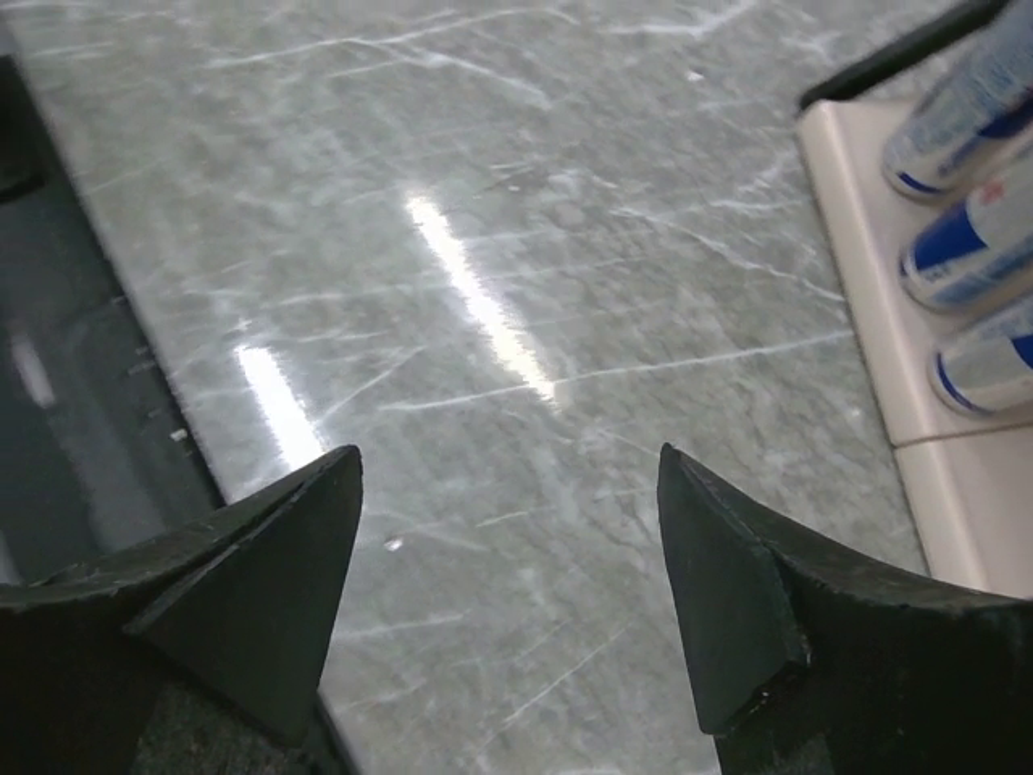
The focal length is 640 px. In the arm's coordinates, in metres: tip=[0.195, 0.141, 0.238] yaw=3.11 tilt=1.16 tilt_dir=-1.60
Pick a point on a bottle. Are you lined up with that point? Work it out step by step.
Bottle: pixel (980, 105)
Spot straight below the gripper: (523, 527)
Offset right in the image ≈ 0.239 m
Offset up in the image ≈ 0.210 m
Image right, in the arm's axes = (cos(yaw), sin(yaw)) = (cos(3.11), sin(3.11)) = (-1.000, 0.032)
Image up, in the arm's axes = (-sin(yaw), cos(yaw)) = (-0.032, -1.000)
Move = offset right × image right + offset up × image up = 0.239 × (-1.000, 0.032) + 0.210 × (-0.032, -1.000) = (-0.246, -0.202) m
New position = tip + move = (0.195, 0.141) + (-0.246, -0.202) = (-0.051, -0.061) m
Length of the move = √((-0.246)² + (-0.202)²) = 0.318 m
Lined up (within 0.02 m)? 0.318 ≥ 0.02, so no
